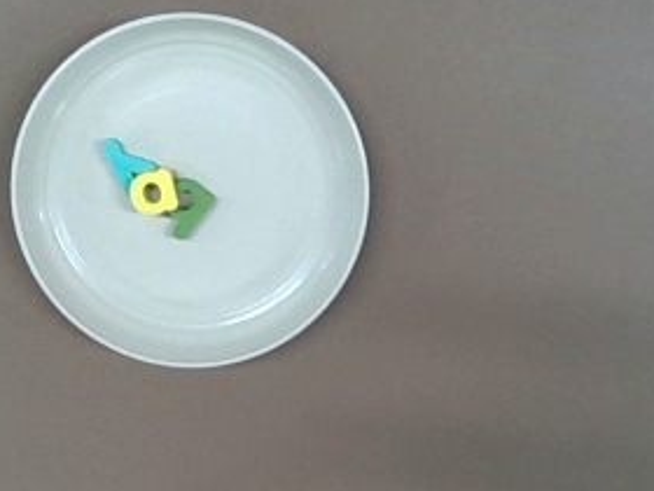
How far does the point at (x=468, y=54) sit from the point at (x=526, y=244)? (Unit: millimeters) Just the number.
116

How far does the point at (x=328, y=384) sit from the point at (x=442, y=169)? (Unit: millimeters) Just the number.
147

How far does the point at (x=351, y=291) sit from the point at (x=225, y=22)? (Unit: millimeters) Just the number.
172

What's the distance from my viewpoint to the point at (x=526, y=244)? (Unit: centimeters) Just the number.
54.6

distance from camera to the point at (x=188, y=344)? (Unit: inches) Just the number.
20.7

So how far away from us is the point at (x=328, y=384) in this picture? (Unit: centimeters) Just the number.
55.5

